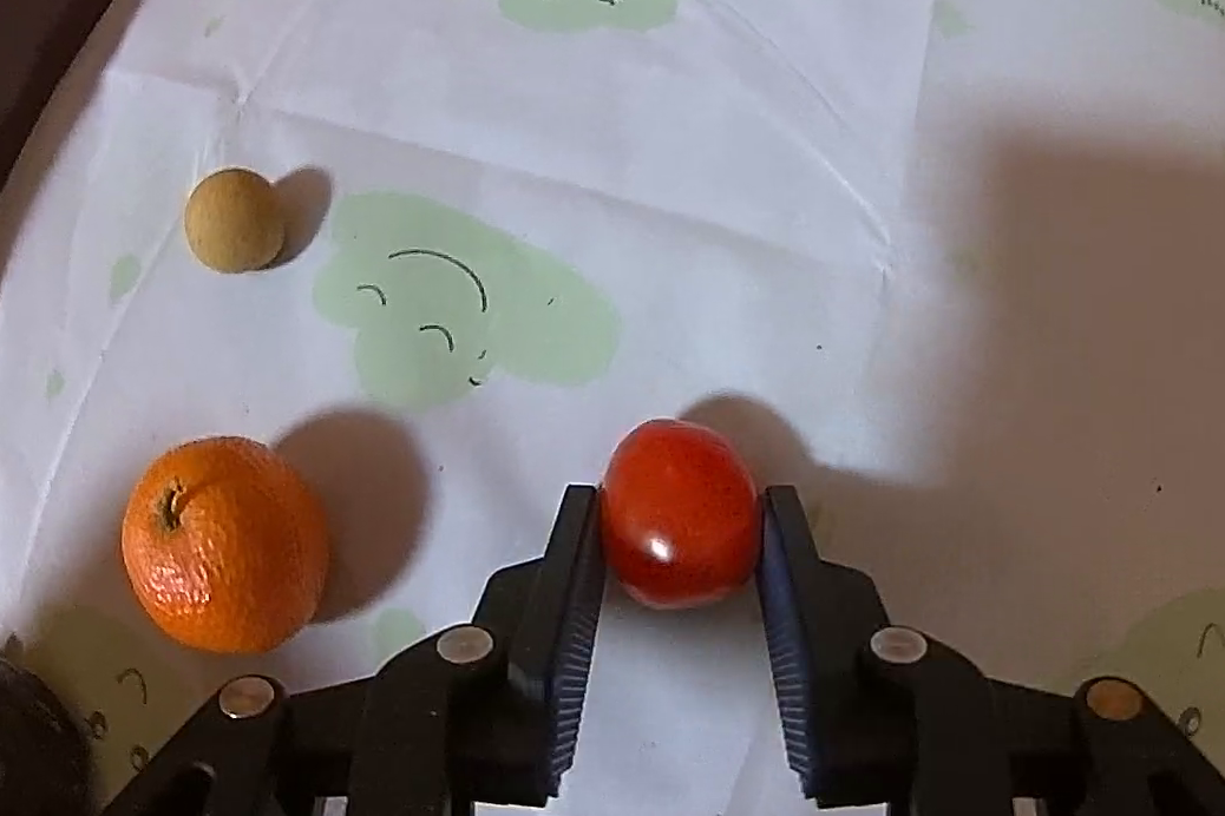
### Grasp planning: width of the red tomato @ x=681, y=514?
2.5 cm.

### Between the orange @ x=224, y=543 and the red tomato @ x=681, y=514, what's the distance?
7.4 cm.

